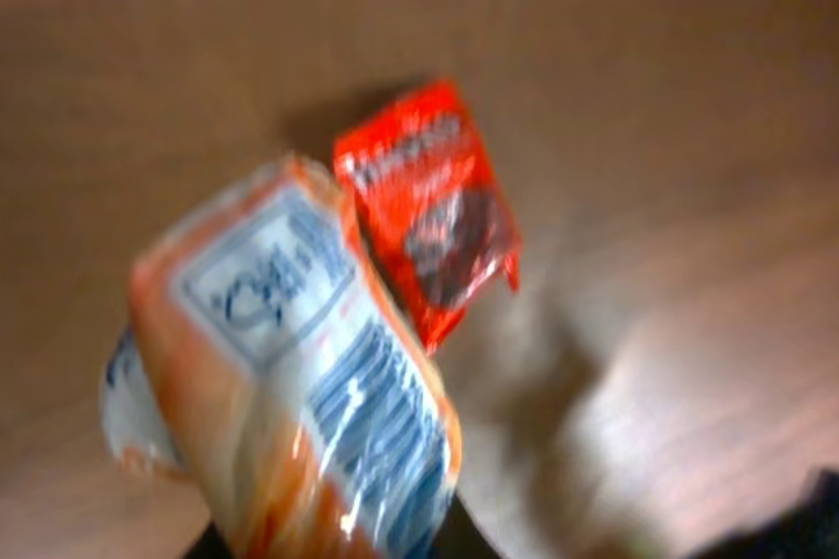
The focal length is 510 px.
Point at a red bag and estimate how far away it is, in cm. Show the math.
Pixel: (410, 162)
Opposite edges: (385, 110), (475, 291)
Apparent span = √((475 - 385)² + (291 - 110)²) = 202 px
Real span ≈ 13.4 cm
Distance = focal length × real span / apparent span = 510 × 13.4 / 202 = 33.8 cm
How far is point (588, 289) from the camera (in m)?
0.409
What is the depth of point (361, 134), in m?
0.316
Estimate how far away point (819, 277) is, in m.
0.477
